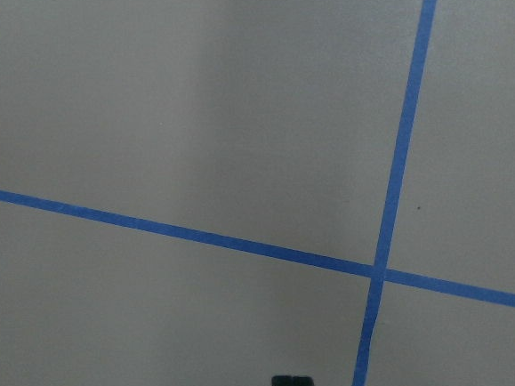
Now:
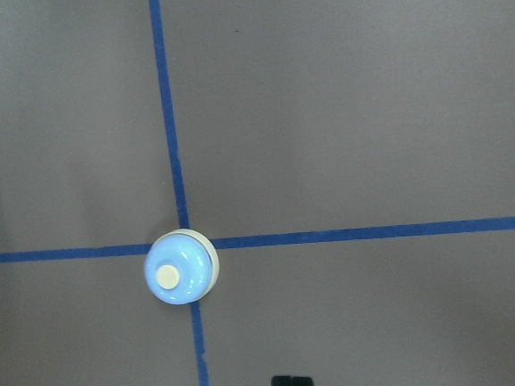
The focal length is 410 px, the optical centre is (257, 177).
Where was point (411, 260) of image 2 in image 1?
[144, 253]
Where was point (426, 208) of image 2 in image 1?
[168, 210]
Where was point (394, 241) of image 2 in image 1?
[134, 232]
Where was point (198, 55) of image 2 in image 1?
[15, 13]
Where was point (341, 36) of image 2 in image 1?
[138, 33]
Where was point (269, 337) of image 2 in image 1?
[11, 291]
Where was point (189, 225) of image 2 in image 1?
out of view
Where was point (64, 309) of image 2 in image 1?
out of view
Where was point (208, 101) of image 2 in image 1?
[13, 59]
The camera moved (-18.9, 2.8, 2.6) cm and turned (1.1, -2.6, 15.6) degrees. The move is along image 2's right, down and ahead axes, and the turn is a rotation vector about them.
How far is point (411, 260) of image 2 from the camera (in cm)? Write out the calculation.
Match in image 1: (144, 253)
Lens distortion: small
Without the rotation = (144, 253) rotated by (-1.1, 2.6, -15.6) degrees = (189, 285)
Shift in x = 189 - 411 = -222 px
Pixels from centre = 189 - 257 = -68 px
Depth = (focal length * move right - pixels from centre * move ahead) / shift = (410 * (-18.9) - (-68) * 2.6) / (-222) = (-7749 - (-176.8)) / (-222) = -7572.2 / (-222) = 34.1 cm
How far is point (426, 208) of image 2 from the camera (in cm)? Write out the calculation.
Match in image 1: (168, 210)
Lens distortion: small
Without the rotation = (168, 210) rotated by (-1.1, 2.6, -15.6) degrees = (200, 238)
Shift in x = 200 - 426 = -226 px
Pixels from centre = 200 - 257 = -57 px
Depth = (focal length * move right - pixels from centre * move ahead) / shift = (410 * (-18.9) - (-57) * 2.6) / (-226) = (-7749 - (-148.2)) / (-226) = -7600.8 / (-226) = 33.6 cm
